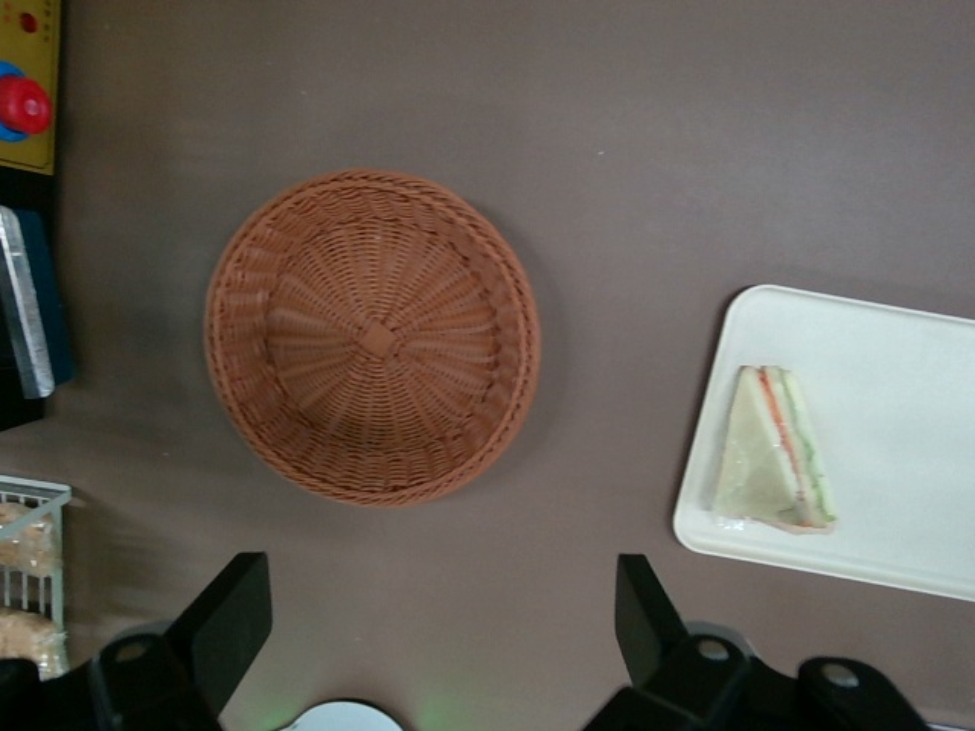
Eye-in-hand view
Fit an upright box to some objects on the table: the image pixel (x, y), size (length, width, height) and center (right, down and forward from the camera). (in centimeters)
- brown wicker basket: [370, 335]; [28.3, 27.9, 5.9]; [-10.1, -2.1, 53.2] cm

